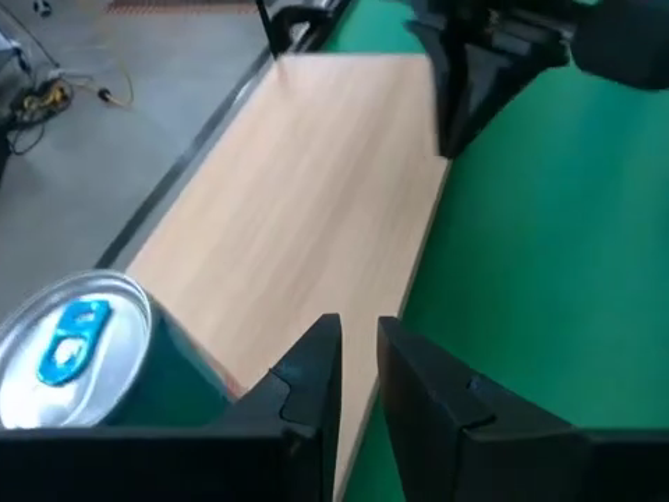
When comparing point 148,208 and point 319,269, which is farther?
point 148,208

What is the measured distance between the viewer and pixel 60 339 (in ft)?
0.371

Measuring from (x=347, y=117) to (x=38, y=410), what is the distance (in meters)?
0.312

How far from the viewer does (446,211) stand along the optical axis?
34.2 centimetres

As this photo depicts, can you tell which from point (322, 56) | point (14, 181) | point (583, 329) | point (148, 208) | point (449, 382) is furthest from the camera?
point (14, 181)

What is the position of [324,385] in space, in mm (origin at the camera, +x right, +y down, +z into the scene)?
(-2, 21, 69)

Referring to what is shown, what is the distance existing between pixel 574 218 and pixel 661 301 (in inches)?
2.94

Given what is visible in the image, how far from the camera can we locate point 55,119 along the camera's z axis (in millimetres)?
2321

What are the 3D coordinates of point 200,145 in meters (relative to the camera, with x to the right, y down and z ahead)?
(-0.573, -0.447, 1.900)

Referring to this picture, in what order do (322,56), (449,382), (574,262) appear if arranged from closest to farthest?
(449,382)
(574,262)
(322,56)

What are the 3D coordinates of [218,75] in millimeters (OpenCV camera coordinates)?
(-578, -866, 2217)

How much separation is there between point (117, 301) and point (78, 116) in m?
2.613

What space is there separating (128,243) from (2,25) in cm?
227.2

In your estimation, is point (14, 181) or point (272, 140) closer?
point (272, 140)

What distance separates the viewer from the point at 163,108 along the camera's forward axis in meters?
2.156

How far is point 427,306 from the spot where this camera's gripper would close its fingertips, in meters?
0.197

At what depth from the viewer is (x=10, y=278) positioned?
5.443 feet

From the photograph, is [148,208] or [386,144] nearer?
[386,144]

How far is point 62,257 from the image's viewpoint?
5.466ft

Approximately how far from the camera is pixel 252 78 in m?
2.137

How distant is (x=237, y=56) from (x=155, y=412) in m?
2.466

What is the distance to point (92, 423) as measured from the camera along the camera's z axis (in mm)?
97

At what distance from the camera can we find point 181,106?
212.2 centimetres

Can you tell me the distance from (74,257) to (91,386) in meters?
1.799

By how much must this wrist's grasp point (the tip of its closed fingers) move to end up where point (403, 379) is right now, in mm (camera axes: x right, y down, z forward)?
(7, 4, -27)

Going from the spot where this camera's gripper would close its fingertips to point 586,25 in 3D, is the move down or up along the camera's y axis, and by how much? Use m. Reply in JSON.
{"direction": "up", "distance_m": 0.110}

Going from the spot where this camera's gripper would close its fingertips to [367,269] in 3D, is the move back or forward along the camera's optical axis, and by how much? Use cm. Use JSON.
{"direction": "forward", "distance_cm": 16.2}
